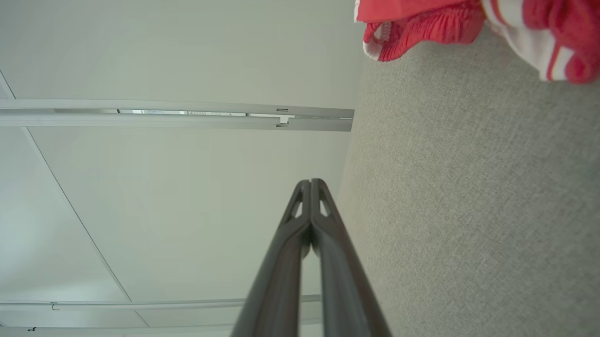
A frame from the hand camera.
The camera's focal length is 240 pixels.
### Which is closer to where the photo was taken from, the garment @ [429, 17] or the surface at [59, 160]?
The garment @ [429, 17] is nearer the lens.

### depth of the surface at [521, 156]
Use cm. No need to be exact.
That's 12 centimeters.

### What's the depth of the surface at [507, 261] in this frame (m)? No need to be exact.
0.13 meters, roughly.

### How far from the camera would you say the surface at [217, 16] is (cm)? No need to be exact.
The surface at [217, 16] sits about 59 centimeters away.

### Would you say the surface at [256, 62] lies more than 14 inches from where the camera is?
yep

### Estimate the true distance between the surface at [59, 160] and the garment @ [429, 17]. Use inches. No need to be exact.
About 42 inches, straight-line.

